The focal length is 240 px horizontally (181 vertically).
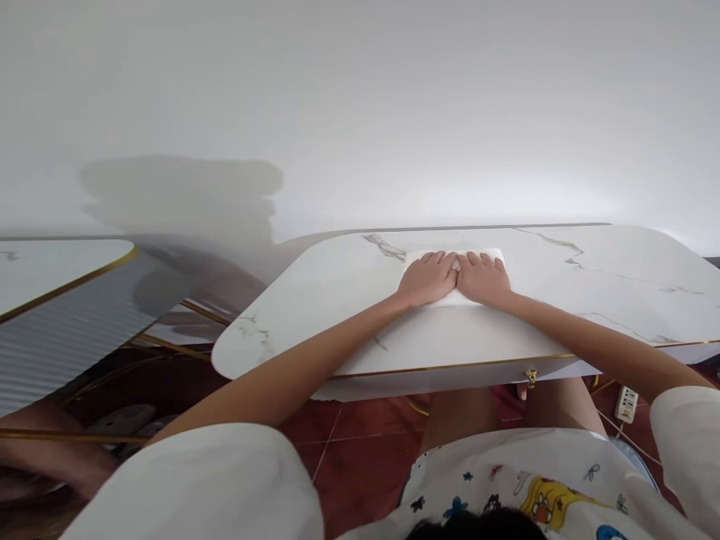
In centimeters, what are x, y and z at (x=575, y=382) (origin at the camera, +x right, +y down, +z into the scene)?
(40.9, 33.4, 37.6)

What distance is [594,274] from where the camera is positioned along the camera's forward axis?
1.011 feet

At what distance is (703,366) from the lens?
544 millimetres

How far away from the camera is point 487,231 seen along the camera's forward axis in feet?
1.708

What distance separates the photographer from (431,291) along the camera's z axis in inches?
14.13

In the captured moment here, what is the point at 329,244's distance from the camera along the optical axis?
64.1 centimetres

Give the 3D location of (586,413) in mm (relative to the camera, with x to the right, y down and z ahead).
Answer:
(388, 383, 328)

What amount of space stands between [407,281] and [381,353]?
13.4 centimetres

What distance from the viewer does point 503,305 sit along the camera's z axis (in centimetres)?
28.4

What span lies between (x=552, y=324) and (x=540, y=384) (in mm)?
338

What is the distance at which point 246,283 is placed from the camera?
1.126 metres

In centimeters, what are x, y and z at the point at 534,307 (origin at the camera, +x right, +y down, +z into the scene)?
(19.9, 6.7, 25.5)

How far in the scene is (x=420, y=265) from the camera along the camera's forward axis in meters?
0.421

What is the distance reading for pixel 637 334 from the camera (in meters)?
0.199
